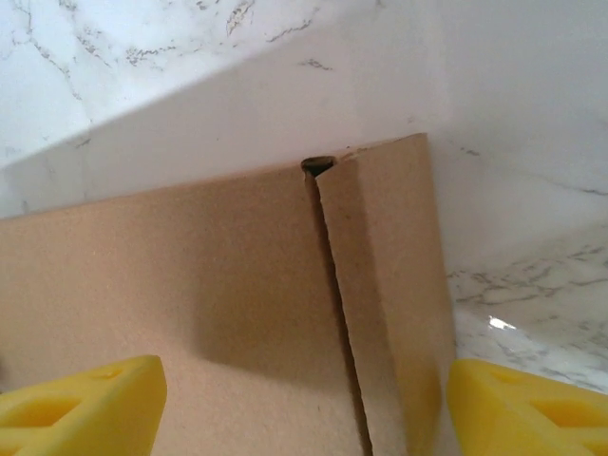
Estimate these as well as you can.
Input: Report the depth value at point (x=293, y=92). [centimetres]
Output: The depth is 11.9 centimetres.
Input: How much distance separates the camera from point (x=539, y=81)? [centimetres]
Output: It's roughly 8.5 centimetres from the lens.
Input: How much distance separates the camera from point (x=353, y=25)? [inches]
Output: It's 4.1 inches away.
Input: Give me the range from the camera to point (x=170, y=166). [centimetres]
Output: Close to 16.2 centimetres.
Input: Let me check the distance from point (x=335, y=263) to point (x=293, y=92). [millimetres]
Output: Estimated: 69 millimetres.
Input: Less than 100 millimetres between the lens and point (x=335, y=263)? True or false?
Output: true
